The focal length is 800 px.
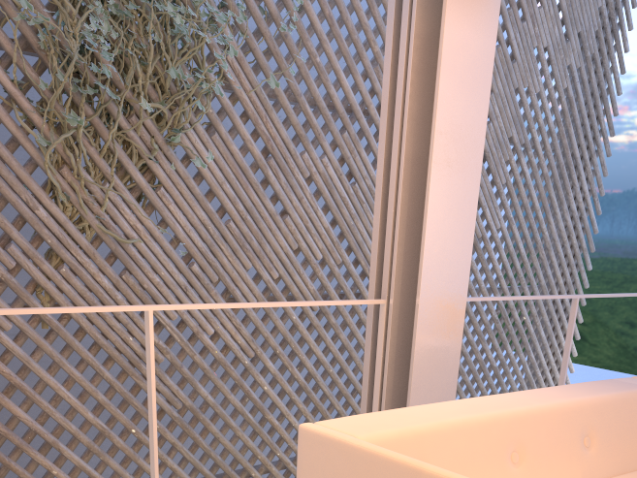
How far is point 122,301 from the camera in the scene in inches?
120

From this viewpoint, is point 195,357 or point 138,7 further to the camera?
point 195,357

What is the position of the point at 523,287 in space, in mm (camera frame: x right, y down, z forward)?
(1224, 272, 5018)

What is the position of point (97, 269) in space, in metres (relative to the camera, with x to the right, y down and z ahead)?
(-0.77, 0.10, 2.98)

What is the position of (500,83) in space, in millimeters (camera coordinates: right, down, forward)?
(923, -723, 4620)

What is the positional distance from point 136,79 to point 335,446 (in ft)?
7.24

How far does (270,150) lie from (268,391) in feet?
3.13

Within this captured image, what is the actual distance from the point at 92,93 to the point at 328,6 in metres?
1.19

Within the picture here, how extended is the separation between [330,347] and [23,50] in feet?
5.50

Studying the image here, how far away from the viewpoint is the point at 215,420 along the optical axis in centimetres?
344

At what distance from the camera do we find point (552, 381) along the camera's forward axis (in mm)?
5387

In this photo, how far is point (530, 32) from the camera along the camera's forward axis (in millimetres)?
4781

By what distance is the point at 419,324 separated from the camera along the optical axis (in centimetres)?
175

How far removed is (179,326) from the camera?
3307 millimetres

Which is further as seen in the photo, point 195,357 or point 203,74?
point 195,357

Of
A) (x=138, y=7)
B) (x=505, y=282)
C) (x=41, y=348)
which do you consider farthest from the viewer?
(x=505, y=282)

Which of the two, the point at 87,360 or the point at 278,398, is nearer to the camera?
the point at 87,360

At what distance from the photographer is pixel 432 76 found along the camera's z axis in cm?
183

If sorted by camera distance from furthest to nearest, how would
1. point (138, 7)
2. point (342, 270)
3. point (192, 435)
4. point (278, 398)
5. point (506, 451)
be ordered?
point (342, 270), point (278, 398), point (192, 435), point (138, 7), point (506, 451)

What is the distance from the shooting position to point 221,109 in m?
3.45

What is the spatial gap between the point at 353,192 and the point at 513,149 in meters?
1.38

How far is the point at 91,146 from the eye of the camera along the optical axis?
297 cm

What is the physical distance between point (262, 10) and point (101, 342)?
142 cm
